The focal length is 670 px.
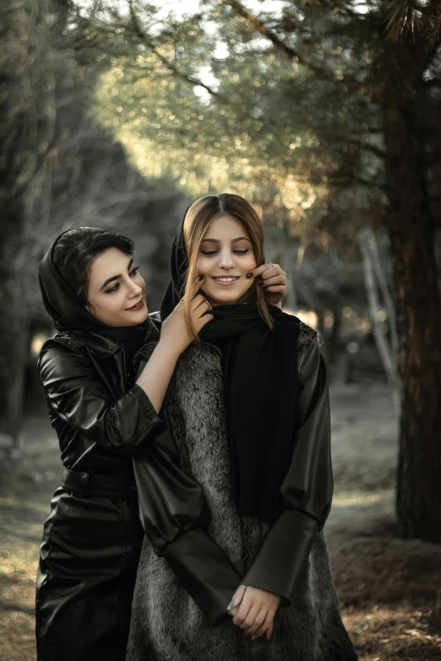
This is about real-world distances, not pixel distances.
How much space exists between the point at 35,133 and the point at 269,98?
16.3ft

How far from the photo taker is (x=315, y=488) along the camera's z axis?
1.76 metres

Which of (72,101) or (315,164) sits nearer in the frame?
(315,164)

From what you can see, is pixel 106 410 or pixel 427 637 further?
pixel 427 637

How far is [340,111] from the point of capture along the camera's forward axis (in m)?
4.04

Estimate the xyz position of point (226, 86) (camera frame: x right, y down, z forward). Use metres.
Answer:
(0.04, -1.63, 4.44)

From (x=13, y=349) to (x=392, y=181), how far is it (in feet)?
23.1

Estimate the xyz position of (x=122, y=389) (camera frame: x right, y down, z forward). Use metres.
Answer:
(-0.30, 0.18, 2.05)

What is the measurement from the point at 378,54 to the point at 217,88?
1471mm

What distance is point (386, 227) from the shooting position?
196 inches

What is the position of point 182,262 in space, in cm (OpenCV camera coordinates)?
(-11, -20, 201)

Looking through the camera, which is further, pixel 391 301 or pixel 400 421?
pixel 391 301

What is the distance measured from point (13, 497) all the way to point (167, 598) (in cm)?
595

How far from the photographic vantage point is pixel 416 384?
4570 millimetres

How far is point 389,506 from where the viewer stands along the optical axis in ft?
19.8

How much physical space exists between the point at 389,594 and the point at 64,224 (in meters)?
7.68

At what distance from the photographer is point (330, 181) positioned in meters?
4.31

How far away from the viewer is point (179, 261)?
204 cm

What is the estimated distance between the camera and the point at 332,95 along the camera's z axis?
4.04 m

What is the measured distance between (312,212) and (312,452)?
3.07 m

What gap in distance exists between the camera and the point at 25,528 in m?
5.82

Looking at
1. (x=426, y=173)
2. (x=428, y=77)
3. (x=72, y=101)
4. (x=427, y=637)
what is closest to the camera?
(x=427, y=637)

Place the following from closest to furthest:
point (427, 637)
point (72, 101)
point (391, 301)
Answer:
point (427, 637) → point (391, 301) → point (72, 101)
